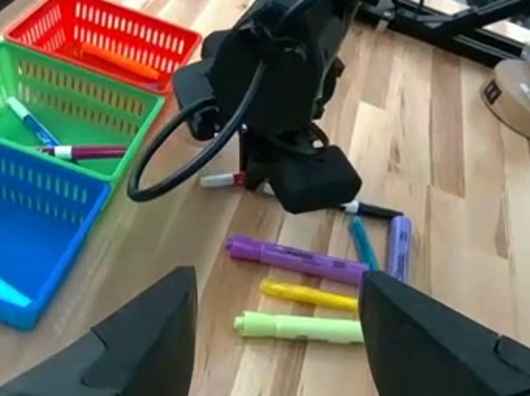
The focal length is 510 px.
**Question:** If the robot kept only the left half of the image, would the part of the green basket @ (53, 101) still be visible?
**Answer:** yes

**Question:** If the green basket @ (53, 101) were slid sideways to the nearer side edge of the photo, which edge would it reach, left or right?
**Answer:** left

